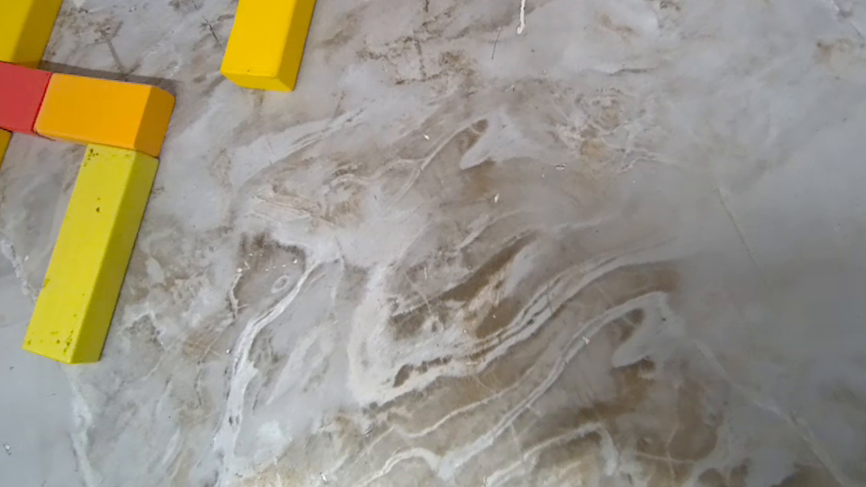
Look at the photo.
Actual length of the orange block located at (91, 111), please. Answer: Maybe 2.5 inches.
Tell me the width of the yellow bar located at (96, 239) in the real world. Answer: About 1.3 inches, judging by the image.
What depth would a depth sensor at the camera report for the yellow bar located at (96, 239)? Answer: Maybe 9.4 inches.
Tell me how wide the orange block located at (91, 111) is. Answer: The orange block located at (91, 111): about 1.2 inches.
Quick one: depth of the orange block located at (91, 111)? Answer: Approximately 10.0 inches.
